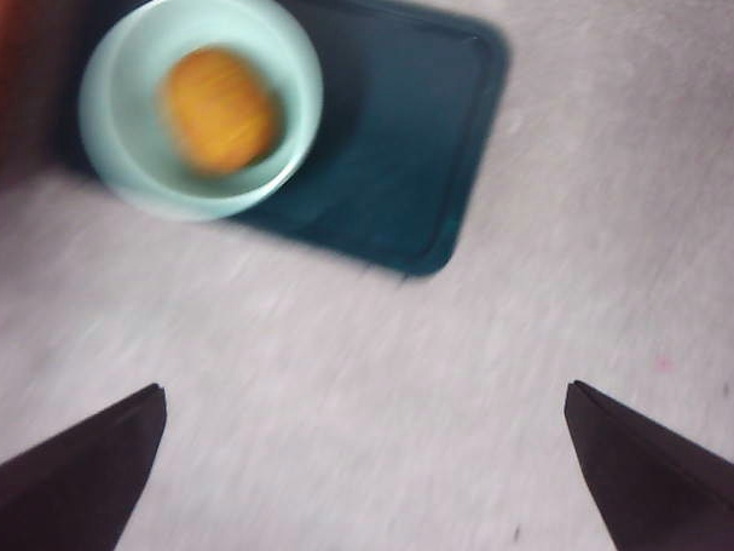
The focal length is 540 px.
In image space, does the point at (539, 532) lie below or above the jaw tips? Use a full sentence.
In the frame, the point at (539, 532) is below the jaw tips.

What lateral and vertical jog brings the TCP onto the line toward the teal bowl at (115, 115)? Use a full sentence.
Move 13.9 cm to the left and 4.2 cm up to align with the teal bowl.

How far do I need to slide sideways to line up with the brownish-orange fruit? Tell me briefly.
It comes to 8.3 cm to the left.

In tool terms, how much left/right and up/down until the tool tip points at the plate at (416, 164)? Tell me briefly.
Jog 3.1 cm to the right and 1.1 cm up.

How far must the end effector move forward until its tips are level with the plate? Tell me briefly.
The plate is 23.4 cm ahead.

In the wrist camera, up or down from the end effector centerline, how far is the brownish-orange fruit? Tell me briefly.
Around 4.5 cm up, I think.

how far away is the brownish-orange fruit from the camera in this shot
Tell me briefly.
Roughly 30.5 cm from the viewpoint.

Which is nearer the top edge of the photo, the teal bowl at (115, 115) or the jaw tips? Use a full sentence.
The teal bowl at (115, 115) is nearer the top of the photo than the jaw tips.

